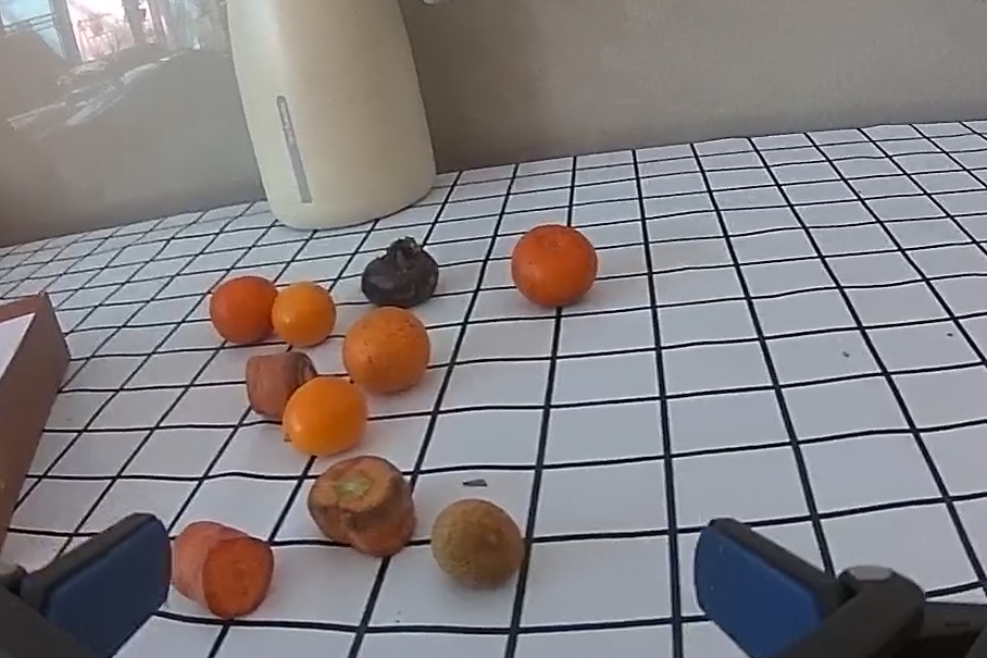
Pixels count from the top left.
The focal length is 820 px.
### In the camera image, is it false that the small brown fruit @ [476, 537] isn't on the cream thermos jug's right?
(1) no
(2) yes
2

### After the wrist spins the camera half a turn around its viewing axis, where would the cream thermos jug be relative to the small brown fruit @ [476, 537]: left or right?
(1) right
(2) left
1

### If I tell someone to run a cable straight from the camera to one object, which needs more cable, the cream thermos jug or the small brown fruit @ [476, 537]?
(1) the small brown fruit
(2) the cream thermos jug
2

